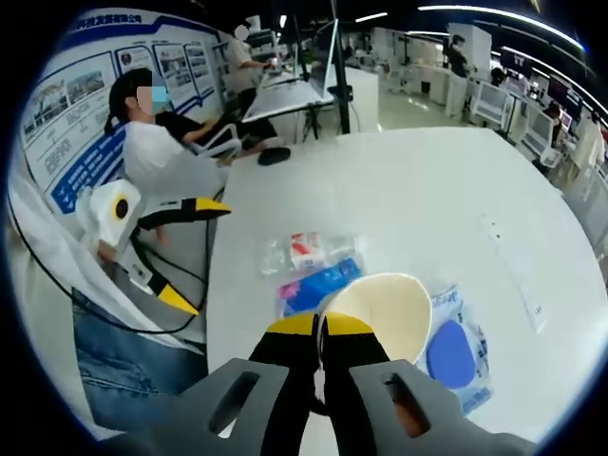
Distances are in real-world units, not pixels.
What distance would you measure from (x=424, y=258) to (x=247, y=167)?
0.53 metres

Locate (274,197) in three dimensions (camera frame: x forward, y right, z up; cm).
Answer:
(46.5, -9.4, 5.9)

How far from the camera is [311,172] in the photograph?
0.51 metres

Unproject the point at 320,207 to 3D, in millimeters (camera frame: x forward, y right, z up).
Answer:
(420, 13, 30)

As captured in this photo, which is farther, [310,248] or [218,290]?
[218,290]

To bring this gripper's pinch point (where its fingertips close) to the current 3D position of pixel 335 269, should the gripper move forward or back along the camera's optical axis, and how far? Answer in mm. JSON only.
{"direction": "forward", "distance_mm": 187}

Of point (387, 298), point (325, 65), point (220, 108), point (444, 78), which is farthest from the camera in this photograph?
point (220, 108)

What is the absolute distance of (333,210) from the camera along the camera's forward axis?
0.41 meters

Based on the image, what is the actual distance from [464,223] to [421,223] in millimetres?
106

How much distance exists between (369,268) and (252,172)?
1.392 feet

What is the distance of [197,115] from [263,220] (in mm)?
3475

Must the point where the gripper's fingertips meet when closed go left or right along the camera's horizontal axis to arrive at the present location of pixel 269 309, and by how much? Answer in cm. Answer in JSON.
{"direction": "left", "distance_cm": 8.2}

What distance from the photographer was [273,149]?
579 millimetres

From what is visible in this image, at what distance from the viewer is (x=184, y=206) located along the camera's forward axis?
0.729 ft

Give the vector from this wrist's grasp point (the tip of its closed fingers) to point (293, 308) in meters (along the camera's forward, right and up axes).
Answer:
(0.144, -0.042, -0.069)

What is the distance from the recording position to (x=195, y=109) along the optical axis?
261.4 cm

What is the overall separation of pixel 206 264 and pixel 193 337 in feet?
0.54

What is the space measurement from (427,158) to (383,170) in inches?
6.52

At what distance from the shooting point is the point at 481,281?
25.3 cm

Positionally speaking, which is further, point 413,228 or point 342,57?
point 342,57

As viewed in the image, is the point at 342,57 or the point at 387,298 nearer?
the point at 387,298

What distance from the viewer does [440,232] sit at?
0.34 m

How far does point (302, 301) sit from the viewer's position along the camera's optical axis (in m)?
0.28

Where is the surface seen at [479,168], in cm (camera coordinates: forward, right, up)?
(44.9, 50.7, 16.5)

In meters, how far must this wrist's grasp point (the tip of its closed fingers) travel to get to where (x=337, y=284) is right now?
0.17

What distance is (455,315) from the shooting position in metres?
0.22

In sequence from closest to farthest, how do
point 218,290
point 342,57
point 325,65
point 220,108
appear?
point 218,290
point 325,65
point 342,57
point 220,108
